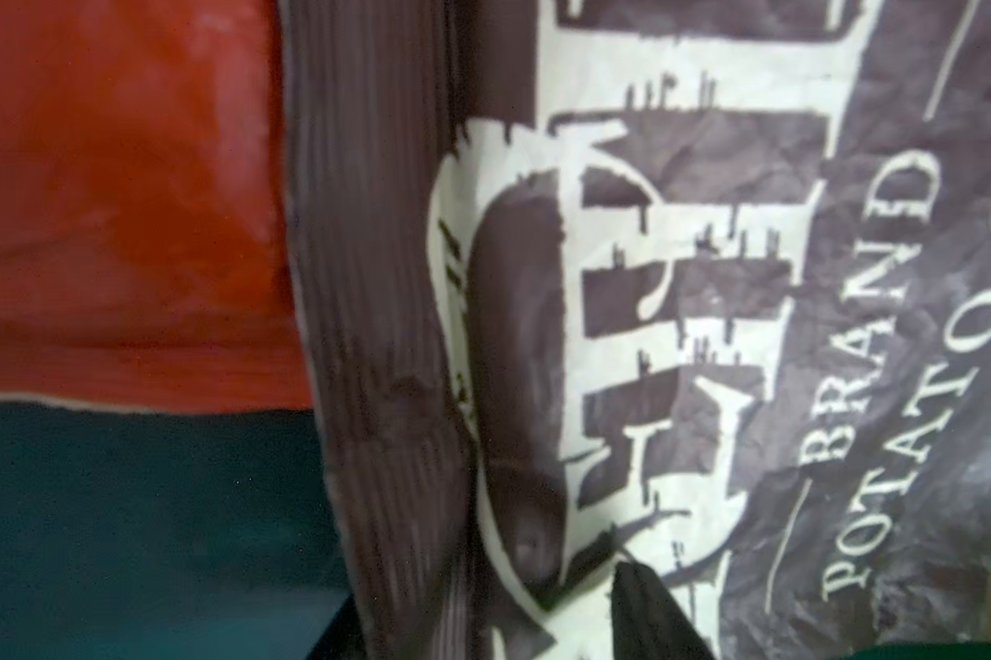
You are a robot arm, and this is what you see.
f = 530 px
Give the up/down error between the gripper's forward axis and the red-orange bag at pixel (x=12, y=122), measured in the wrist camera view.
A) 0.080 meters down
B) 0.080 meters up
B)
How deep is the brown Kettle bag at pixel (x=830, y=248) relative to the fingertips, in the gripper's pointing direction?
0.008 meters
Is the brown Kettle bag at pixel (x=830, y=248) located on the left relative to the gripper in this image?
A) No
B) Yes
A)
